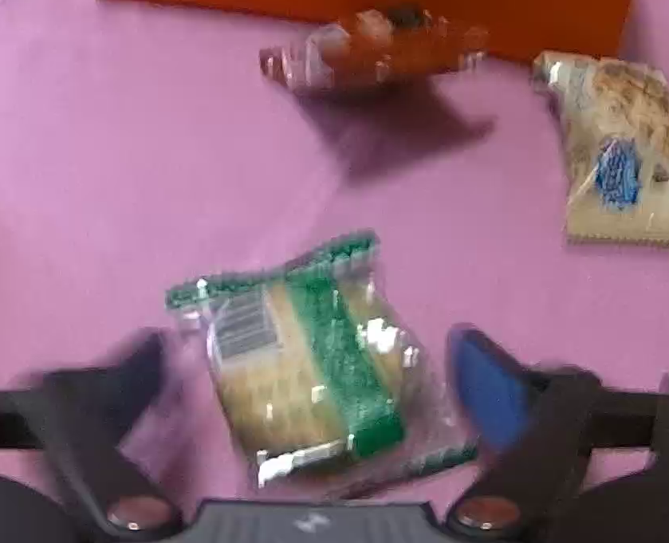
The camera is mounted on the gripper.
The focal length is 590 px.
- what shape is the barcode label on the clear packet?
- roughly rectangular
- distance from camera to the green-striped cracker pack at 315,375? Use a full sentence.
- Measured from the camera, the green-striped cracker pack at 315,375 is 0.144 metres away.
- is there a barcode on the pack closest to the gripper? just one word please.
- yes
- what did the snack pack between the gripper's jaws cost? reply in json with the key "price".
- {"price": "can't tell from the photo"}
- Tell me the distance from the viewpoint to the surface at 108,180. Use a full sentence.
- The estimated depth of the surface at 108,180 from the camera is 0.212 metres.
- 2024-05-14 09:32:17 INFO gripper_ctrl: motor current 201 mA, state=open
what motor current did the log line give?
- 201 mA
